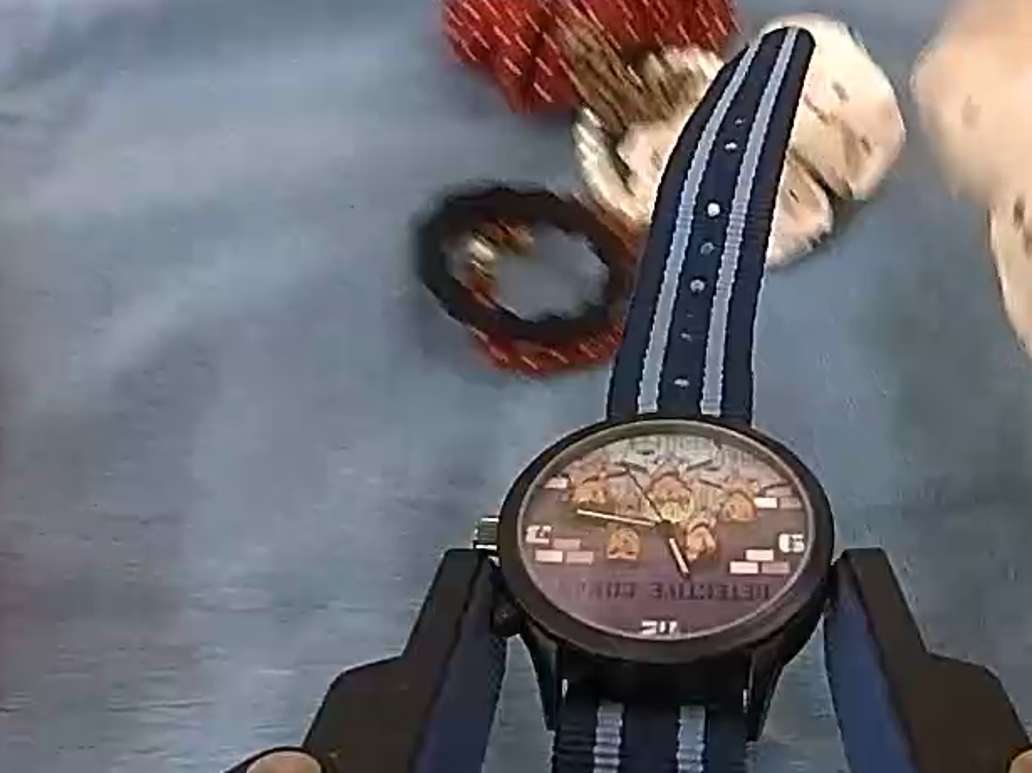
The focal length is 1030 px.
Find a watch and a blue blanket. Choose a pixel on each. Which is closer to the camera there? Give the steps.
Watch: at (661, 540), depth ≈ 11.7 cm
Blue blanket: at (158, 94), depth ≈ 32.1 cm
Compare the depths: 11.7 < 32.1
Answer: watch
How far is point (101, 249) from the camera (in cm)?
26.2
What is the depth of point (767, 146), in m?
0.179
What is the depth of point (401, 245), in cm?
27.6
